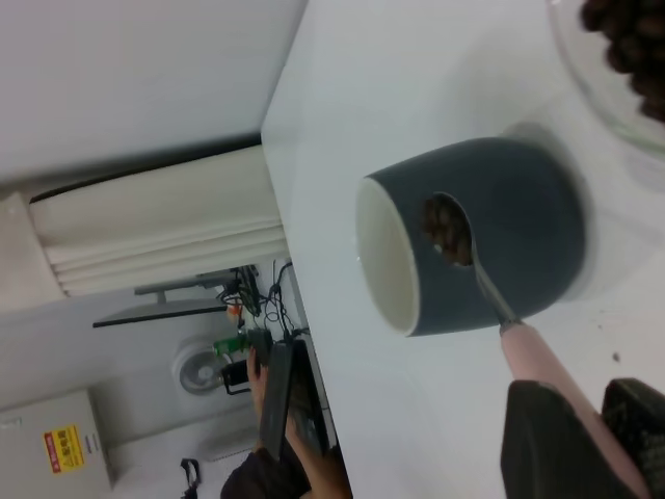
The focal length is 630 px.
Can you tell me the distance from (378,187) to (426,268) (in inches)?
1.78

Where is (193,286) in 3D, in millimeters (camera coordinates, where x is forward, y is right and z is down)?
(2190, -461, 106)

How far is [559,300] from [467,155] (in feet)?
0.316

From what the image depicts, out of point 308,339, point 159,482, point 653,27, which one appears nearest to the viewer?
point 653,27

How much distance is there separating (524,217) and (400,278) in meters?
0.063

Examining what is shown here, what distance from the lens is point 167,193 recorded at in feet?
3.036

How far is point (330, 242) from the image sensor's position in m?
0.719

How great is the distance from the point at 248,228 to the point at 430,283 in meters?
0.703

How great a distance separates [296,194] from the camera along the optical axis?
820 mm

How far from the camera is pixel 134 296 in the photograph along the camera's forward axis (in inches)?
94.36

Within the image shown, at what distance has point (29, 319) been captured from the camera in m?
2.846

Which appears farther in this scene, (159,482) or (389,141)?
(159,482)

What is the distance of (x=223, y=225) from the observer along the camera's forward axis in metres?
0.936

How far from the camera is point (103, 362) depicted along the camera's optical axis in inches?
115.69

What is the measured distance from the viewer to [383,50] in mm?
461

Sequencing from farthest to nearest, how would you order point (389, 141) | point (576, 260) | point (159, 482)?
point (159, 482) → point (389, 141) → point (576, 260)

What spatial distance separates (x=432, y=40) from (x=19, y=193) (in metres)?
0.694

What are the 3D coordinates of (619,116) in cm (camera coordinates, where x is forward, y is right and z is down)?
(15.9, 7.3, -3.5)

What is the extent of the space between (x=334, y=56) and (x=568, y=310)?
0.337 m

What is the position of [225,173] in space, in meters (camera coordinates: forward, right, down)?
(0.949, -0.152, -0.125)

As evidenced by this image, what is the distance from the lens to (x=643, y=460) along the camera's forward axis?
0.111 meters

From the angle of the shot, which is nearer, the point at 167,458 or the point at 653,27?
the point at 653,27

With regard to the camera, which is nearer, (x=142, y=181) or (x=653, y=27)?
(x=653, y=27)
